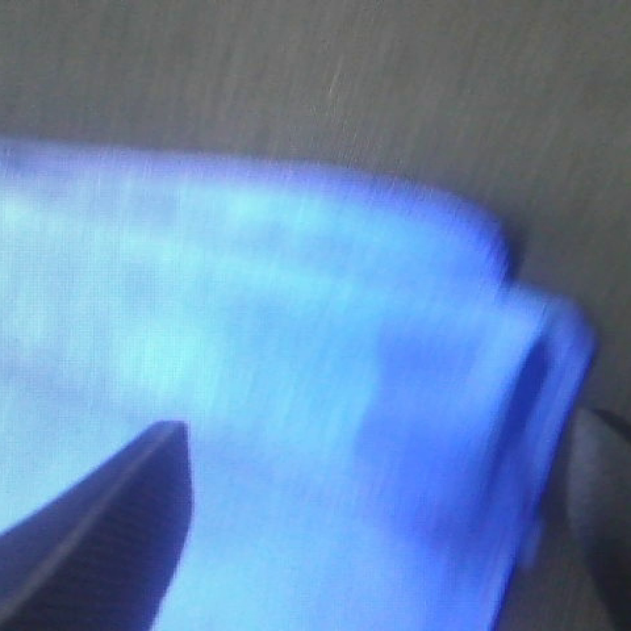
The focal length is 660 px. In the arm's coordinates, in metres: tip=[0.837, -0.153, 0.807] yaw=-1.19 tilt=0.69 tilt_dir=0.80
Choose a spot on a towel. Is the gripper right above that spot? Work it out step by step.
Towel: at (371, 391)
Going straight down, the gripper lands at: (423, 463)
Error right in the picture ≈ -0.012 m
Error up in the picture ≈ 0.018 m
Picture right, in the arm's axes = (cos(yaw), sin(yaw)) = (cos(-1.19), sin(-1.19)) = (0.372, -0.928)
Picture up, in the arm's axes = (-sin(yaw), cos(yaw)) = (0.928, 0.372)
Move = error right · picture right + error up · picture up = -0.012 · (0.372, -0.928) + 0.018 · (0.928, 0.372) = (0.012, 0.018) m
Goal = tip + move = (0.837, -0.153) + (0.012, 0.018) = (0.849, -0.135) m
Length of the move = √(0.012² + 0.018²) = 0.022 m
Lined up (within 0.02 m)? 0.022 ≥ 0.02, so no
